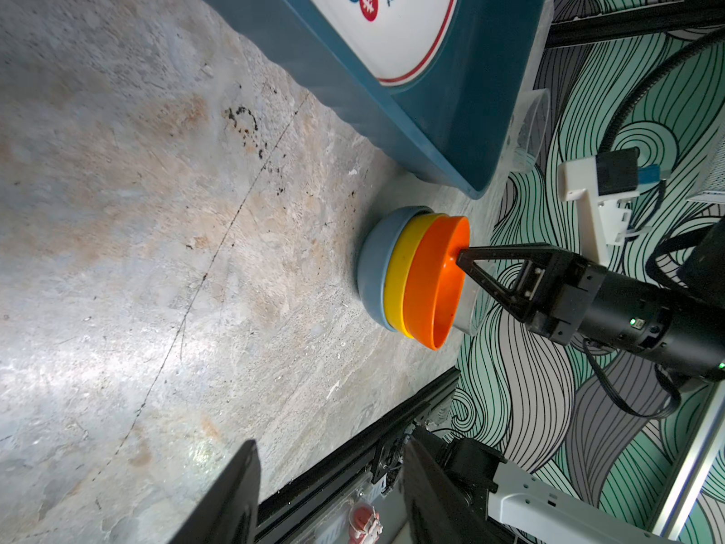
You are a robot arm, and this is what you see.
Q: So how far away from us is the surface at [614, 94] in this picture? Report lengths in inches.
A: roughly 26.4 inches
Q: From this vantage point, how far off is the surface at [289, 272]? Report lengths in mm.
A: roughly 226 millimeters
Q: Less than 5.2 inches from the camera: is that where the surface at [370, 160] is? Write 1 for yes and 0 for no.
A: 0
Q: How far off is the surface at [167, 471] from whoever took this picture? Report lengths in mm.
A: roughly 179 millimeters
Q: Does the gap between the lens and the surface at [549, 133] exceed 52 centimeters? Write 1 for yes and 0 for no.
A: 1
